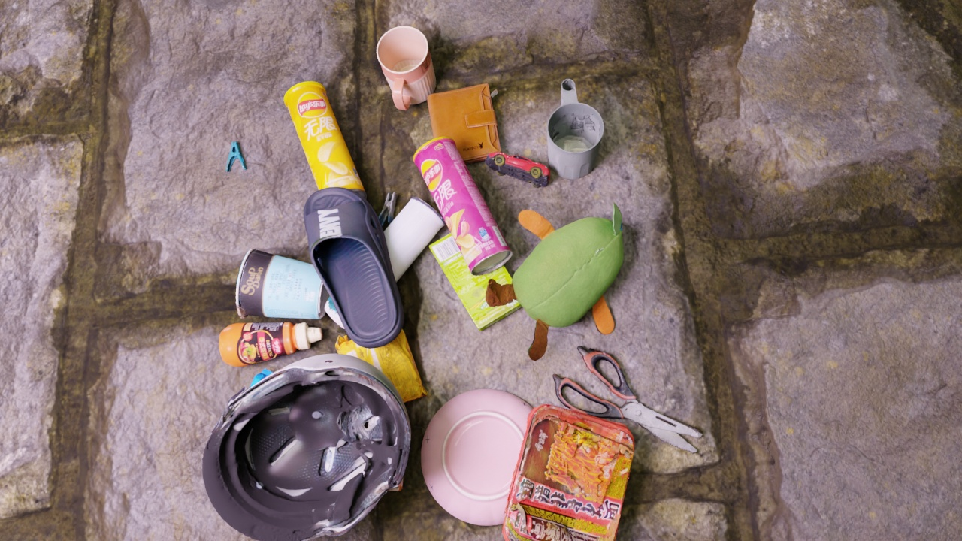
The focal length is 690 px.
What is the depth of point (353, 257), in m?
0.945
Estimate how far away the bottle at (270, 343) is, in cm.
105.0
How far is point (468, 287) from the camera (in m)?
1.050
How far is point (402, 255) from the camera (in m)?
1.022
